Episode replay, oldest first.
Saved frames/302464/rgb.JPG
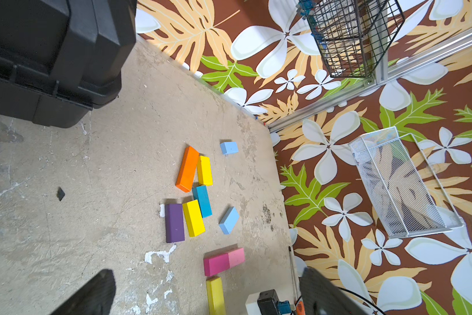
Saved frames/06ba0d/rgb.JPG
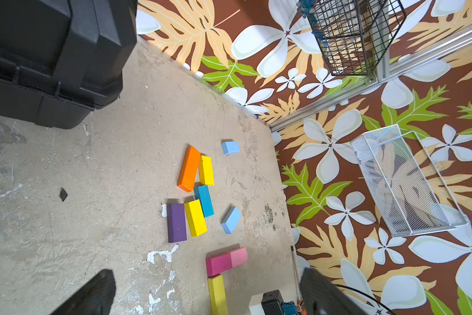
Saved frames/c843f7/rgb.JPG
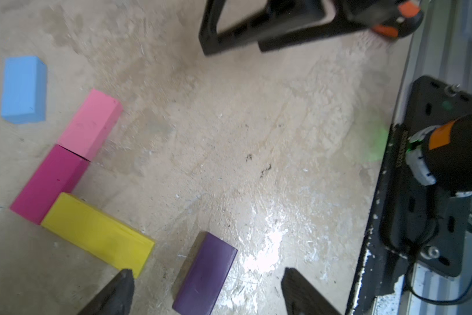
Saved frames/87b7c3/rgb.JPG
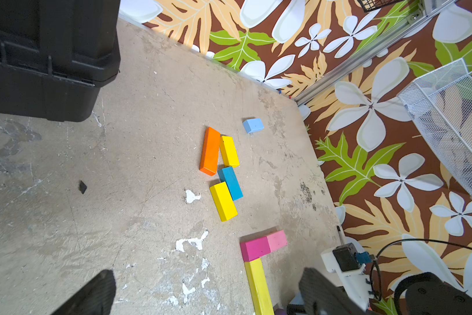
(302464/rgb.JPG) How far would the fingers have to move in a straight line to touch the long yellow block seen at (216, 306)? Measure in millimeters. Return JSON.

{"result_mm": 315}

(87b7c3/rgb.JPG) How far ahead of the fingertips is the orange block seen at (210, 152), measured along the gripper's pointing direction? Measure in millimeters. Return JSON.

{"result_mm": 273}

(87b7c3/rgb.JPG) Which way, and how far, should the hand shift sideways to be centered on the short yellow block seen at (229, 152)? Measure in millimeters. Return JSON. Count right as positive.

{"right_mm": 37}

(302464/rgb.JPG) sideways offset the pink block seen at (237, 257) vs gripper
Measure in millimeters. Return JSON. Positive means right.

{"right_mm": 57}

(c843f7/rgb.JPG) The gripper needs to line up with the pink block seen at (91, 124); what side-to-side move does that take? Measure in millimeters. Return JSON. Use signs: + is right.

{"right_mm": -111}

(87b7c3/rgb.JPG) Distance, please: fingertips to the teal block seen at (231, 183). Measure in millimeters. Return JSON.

{"result_mm": 272}

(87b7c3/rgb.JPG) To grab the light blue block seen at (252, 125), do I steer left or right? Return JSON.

{"result": "right"}

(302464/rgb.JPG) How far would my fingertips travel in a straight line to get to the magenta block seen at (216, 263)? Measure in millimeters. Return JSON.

{"result_mm": 308}

